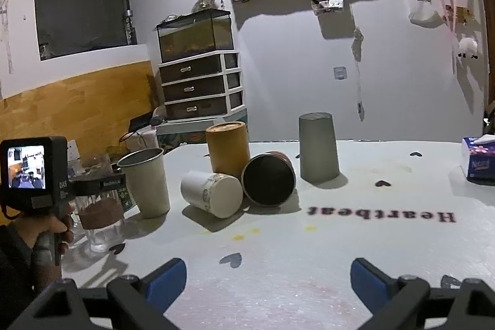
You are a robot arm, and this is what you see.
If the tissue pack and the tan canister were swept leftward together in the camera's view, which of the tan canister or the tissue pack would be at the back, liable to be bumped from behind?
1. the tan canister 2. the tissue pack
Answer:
2.
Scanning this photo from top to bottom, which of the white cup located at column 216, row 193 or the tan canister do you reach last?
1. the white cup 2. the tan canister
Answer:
1.
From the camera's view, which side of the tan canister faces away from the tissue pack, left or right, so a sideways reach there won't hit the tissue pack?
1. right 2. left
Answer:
2.
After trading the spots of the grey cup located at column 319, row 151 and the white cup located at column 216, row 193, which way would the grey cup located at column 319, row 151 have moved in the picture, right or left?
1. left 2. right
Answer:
1.
